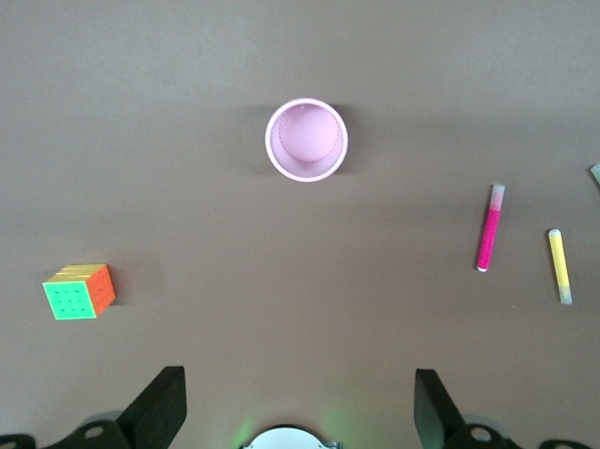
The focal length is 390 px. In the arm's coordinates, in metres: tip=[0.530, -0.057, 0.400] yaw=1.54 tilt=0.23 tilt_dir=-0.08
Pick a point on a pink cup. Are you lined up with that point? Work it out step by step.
Pink cup: at (307, 141)
Where the gripper would land: (319, 199)
Gap right in the picture ≈ -0.016 m
Gap up in the picture ≈ 0.082 m
Picture right, in the arm's axes = (cos(yaw), sin(yaw)) = (cos(1.54), sin(1.54)) = (0.031, 1.000)
Picture up, in the arm's axes = (-sin(yaw), cos(yaw)) = (-1.000, 0.031)
Move = gap right × picture right + gap up × picture up = -0.016 × (0.031, 1.000) + 0.082 × (-1.000, 0.031) = (-0.082, -0.013) m
Goal = tip + move = (0.530, -0.057) + (-0.082, -0.013) = (0.448, -0.070) m
Distance to move = √((-0.082)² + (-0.013)²) = 0.083 m
Lined up (within 0.02 m)? 0.083 ≥ 0.02, so no
